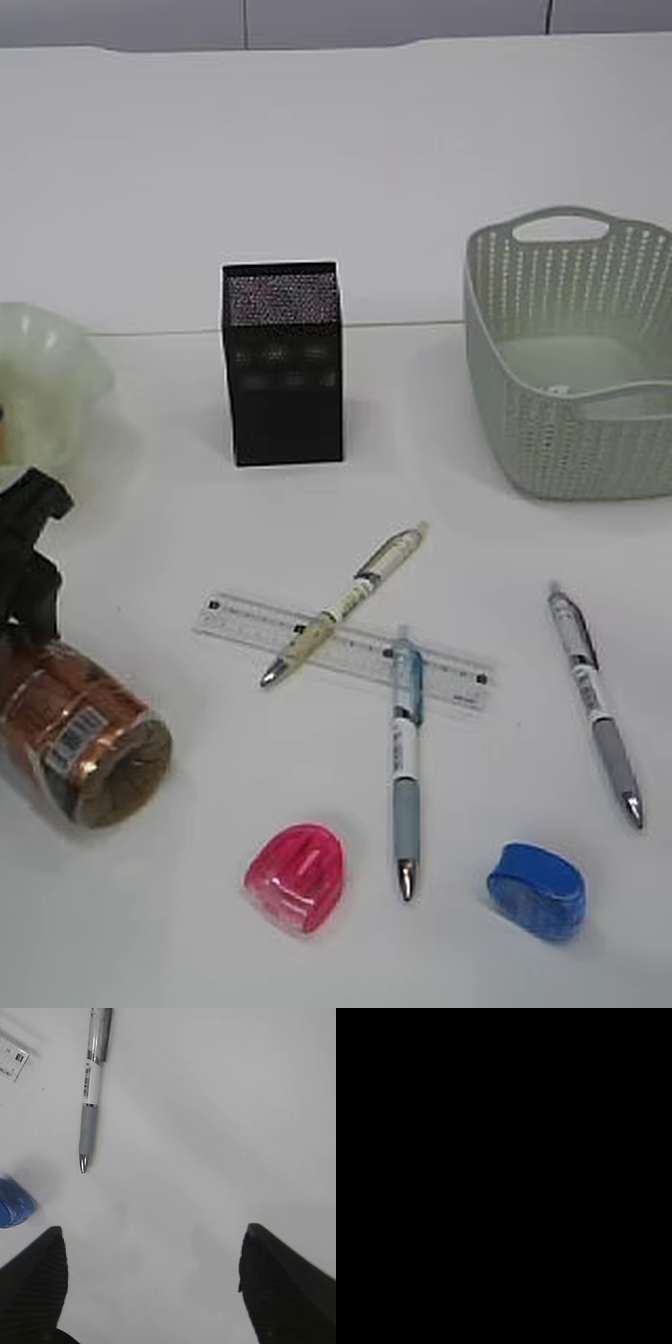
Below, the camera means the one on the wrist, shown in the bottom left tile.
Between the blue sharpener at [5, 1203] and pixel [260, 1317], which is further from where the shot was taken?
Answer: The blue sharpener at [5, 1203].
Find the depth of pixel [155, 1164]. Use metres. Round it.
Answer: 0.28 metres.
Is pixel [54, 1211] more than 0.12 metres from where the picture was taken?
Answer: Yes.
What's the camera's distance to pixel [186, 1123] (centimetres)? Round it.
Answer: 28 centimetres.
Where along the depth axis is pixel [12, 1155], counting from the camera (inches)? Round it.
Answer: 11 inches.
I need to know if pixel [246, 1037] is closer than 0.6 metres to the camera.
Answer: Yes.
